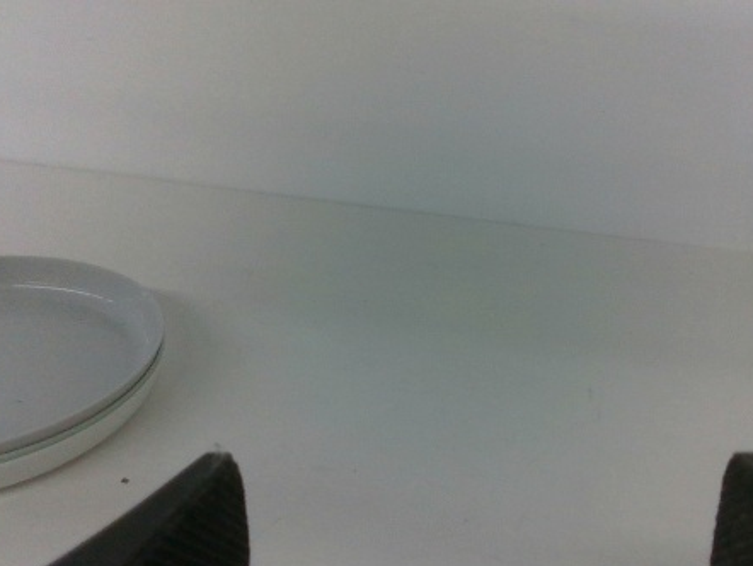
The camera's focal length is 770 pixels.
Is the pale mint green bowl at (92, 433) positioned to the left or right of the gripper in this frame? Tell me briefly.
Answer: Looks like left.
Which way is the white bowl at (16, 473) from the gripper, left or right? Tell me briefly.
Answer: Going by the photo, left.
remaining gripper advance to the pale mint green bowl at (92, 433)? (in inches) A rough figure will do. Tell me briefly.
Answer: 8 inches from the fingertips.
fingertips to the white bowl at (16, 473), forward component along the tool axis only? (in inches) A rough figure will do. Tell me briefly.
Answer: Approximately 7 inches.
